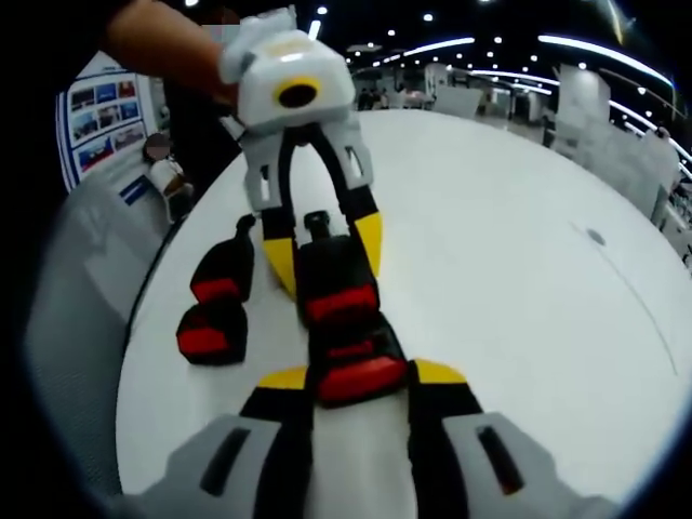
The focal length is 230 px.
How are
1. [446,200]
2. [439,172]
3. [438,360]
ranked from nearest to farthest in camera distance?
[438,360]
[446,200]
[439,172]

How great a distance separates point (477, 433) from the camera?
0.155 feet

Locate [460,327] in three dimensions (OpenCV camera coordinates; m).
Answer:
(0.072, 0.042, 0.139)

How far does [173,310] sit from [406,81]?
6042 mm

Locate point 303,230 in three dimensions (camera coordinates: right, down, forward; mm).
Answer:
(-54, -37, 241)

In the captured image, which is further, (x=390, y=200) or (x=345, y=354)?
(x=390, y=200)

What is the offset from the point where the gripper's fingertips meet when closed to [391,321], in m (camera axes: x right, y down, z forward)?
(0.022, -0.024, 0.024)

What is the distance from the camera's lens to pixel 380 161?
39.3 centimetres

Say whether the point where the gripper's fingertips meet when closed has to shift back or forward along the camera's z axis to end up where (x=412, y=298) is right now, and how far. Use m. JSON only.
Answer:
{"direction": "forward", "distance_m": 0.036}

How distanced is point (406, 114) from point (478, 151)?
2.671 ft

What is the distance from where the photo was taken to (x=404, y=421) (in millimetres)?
100

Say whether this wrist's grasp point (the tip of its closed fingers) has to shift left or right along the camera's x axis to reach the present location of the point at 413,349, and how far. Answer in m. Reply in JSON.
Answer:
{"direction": "right", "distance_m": 0.033}

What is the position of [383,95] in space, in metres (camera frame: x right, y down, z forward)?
(0.663, -3.782, 4.041)

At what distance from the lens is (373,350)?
102mm

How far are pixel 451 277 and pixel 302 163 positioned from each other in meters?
0.391

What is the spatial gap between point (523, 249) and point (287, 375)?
0.235m

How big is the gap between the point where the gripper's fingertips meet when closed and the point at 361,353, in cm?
3.2

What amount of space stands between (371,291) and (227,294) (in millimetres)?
111

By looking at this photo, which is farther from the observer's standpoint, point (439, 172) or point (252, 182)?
point (439, 172)

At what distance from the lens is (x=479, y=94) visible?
0.872 meters

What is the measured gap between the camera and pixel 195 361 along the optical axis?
122 mm

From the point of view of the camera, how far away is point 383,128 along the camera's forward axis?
26.82 inches

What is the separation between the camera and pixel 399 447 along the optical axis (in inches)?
3.53

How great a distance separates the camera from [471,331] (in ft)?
0.444

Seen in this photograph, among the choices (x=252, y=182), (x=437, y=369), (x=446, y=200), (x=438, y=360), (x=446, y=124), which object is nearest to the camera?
(x=437, y=369)

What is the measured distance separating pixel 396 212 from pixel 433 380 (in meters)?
0.199
